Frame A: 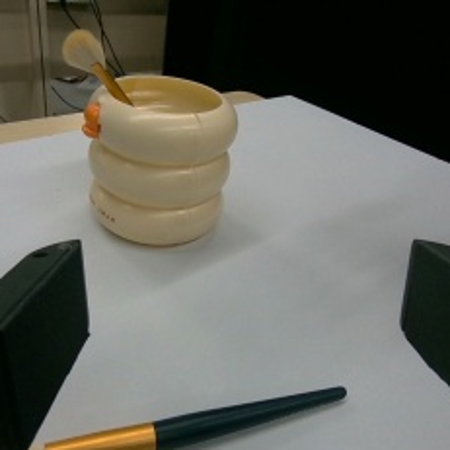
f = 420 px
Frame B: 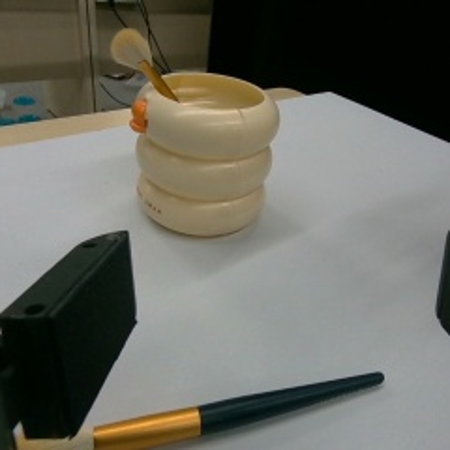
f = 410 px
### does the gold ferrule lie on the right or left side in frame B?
left

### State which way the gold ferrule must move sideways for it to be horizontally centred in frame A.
right

